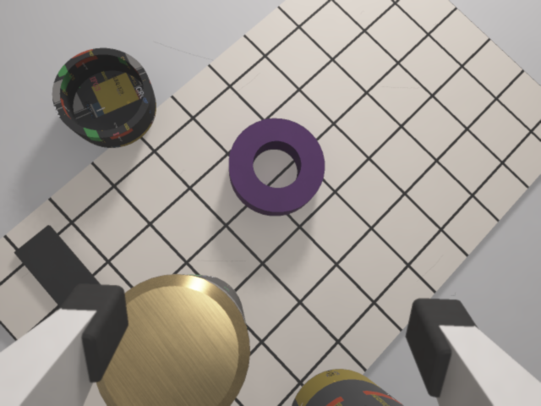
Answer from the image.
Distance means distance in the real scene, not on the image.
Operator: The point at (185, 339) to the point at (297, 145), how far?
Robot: around 167 mm
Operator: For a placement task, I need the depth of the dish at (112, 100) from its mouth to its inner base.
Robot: around 20 mm
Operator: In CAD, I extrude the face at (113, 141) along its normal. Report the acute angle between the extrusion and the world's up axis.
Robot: around 88 degrees
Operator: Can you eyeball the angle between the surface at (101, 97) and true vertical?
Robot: around 90 degrees
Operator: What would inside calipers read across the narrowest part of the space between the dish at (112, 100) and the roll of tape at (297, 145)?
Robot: around 59 mm
